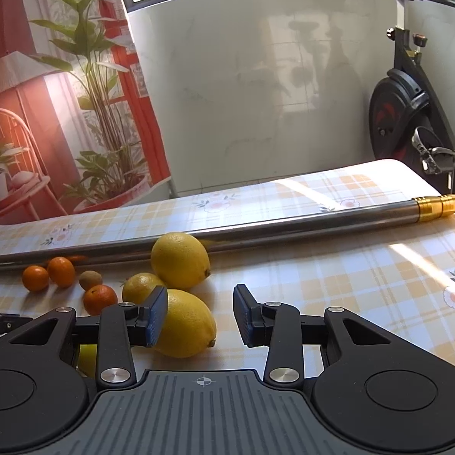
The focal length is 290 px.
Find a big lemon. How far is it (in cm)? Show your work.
Location: (180, 261)
Edges: (163, 234), (195, 284)
Size in pixels = √((195 - 163)² + (284 - 234)²) = 59 px
Physical size ≈ 5.9 cm
Distance from the camera = focal length · physical size / size in pixels = 290 · 5.9 / 59 = 29.0 cm
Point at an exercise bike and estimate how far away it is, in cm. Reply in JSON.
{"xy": [404, 133], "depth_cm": 81.6}
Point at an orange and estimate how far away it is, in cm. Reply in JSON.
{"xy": [101, 296], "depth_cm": 27.5}
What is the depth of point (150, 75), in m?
1.195
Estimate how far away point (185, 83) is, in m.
1.215
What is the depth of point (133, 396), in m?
0.051
